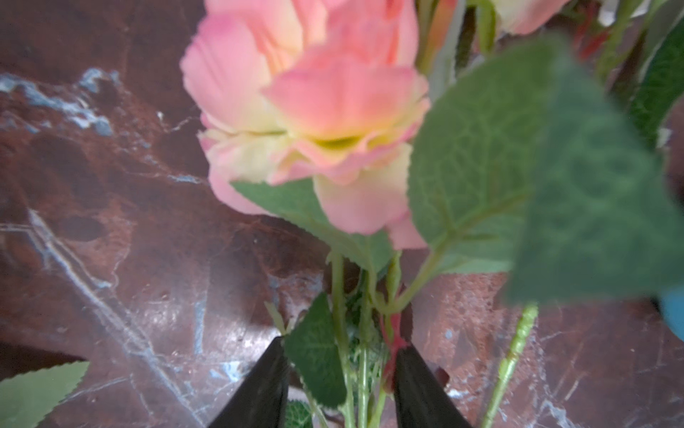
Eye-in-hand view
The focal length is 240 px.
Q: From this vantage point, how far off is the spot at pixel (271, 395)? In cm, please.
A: ~7.5 cm
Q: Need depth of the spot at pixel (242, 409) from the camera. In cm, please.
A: ~6.1 cm
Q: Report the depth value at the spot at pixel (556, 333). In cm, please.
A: ~14.0 cm
